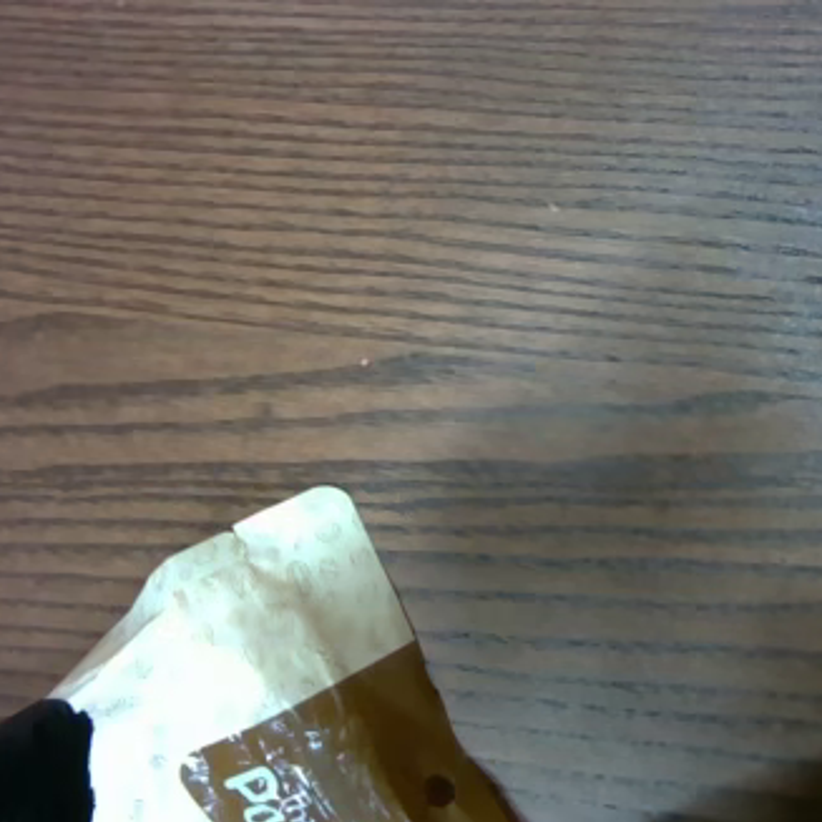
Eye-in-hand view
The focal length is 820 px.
(1) how far left-right is the packet at (x=292, y=793) relative to the hand
No need to be exact.
Solution: left: 0.05 meters
(2) Please estimate how far the packet at (x=292, y=793) lies ahead of the gripper tips along its pointing axis. No need to be exact.
Solution: about 0.06 meters
